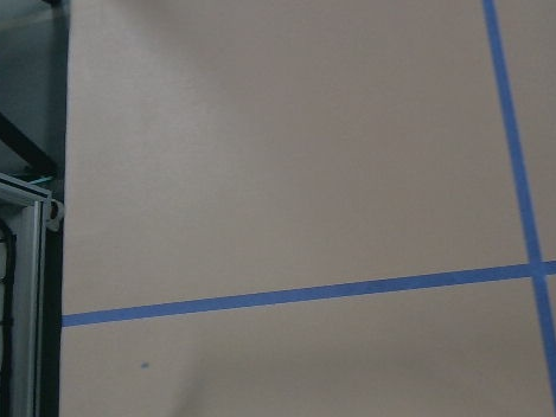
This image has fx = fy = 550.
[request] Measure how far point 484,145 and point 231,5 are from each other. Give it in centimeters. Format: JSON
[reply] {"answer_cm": 26.7}
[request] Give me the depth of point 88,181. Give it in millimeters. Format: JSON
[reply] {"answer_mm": 518}
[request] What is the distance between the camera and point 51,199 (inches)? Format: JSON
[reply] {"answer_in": 57.2}
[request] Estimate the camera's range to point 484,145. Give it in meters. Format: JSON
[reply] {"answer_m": 0.431}
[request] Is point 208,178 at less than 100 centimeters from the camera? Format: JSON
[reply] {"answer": true}
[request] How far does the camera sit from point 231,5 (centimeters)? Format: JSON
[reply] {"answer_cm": 51.9}
